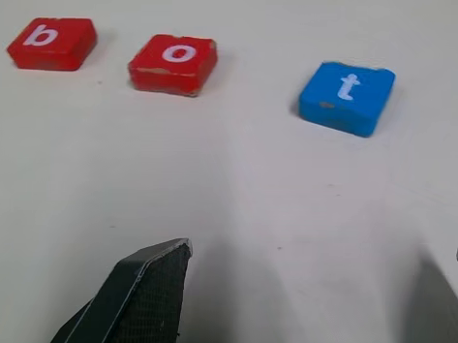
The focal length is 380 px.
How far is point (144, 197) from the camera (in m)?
0.131
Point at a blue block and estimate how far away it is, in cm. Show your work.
Pixel: (344, 97)
Edges: (308, 84), (383, 105)
Span in the image = sqrt((383 - 308)^2 + (105 - 84)^2) = 78 px
Physical span ≈ 2.9 cm
Distance from the camera = focal length * physical span / span in the image = 380 * 2.9 / 78 = 14.1 cm
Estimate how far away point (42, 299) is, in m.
0.109
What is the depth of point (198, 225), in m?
0.123
